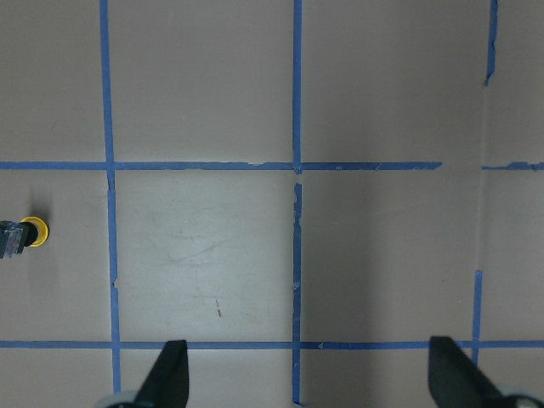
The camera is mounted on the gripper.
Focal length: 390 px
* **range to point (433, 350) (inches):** 5.5
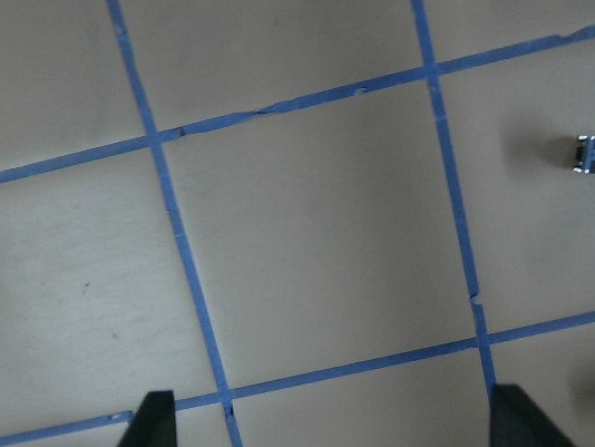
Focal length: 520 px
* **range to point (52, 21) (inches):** 16.6
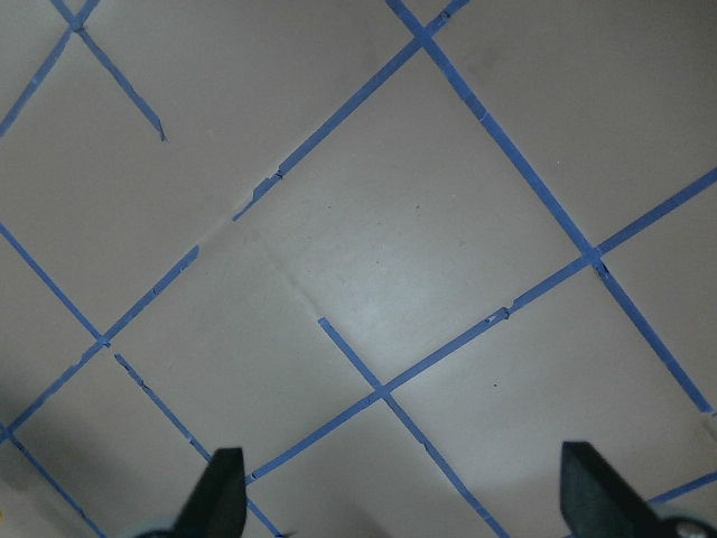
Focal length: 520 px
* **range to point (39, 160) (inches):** 22.2
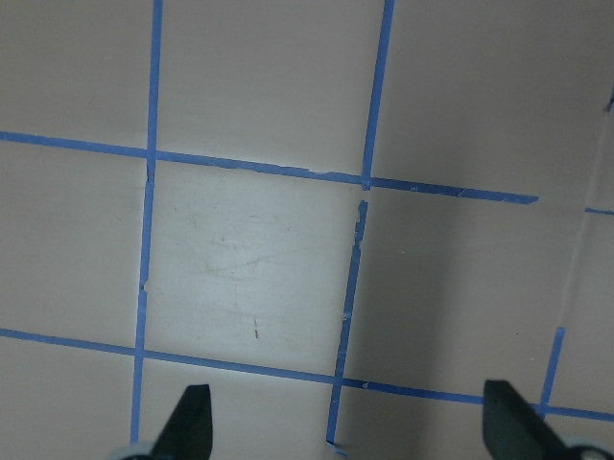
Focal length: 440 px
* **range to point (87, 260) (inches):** 20.5
